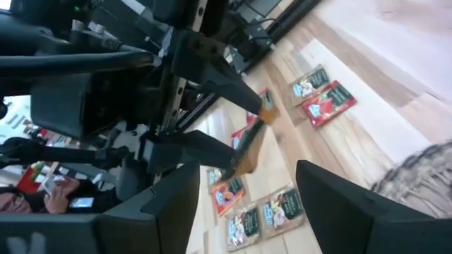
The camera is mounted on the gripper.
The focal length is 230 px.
Q: What gripper opening do I need for the red tea sachet at 322,108 (centimeters)?
A: 7.3cm
Q: Camera-to-red tea sachet at 322,108 range (centimeters)?
A: 39.0cm
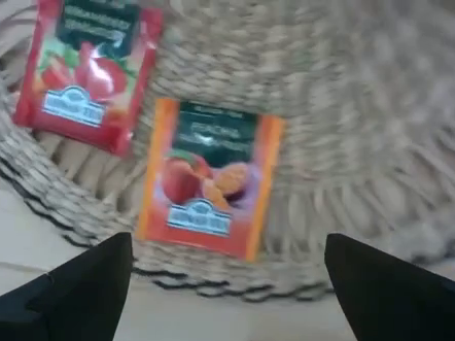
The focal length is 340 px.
Q: What gripper opening do I need for the orange peach tea sachet at 215,143 (centimeters)?
A: 6.4cm
Q: Camera-to-orange peach tea sachet at 215,143 range (centimeters)?
A: 17.1cm
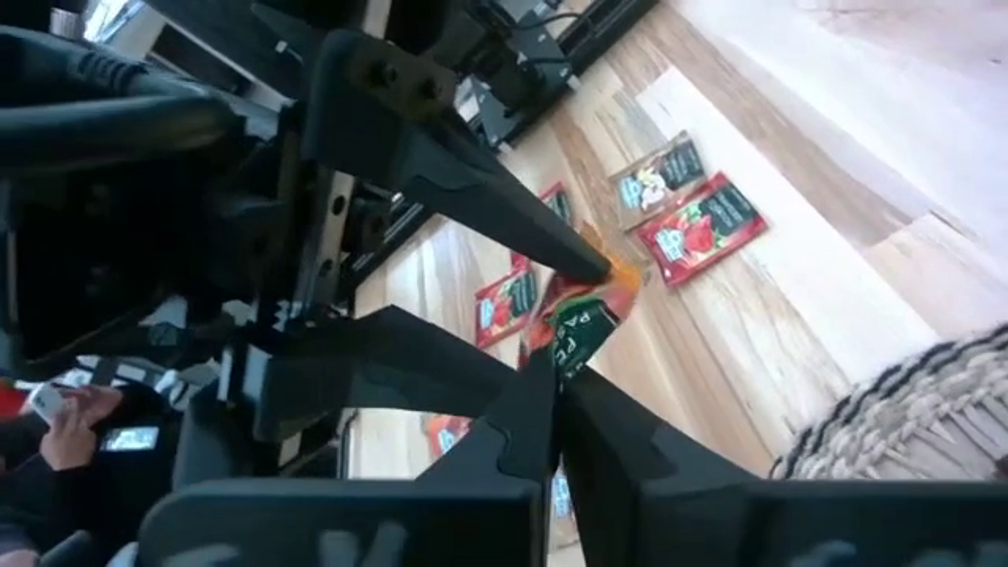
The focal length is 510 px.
Q: Camera-to-red tea sachet at 695,233 range (centimeters)?
A: 36.5cm
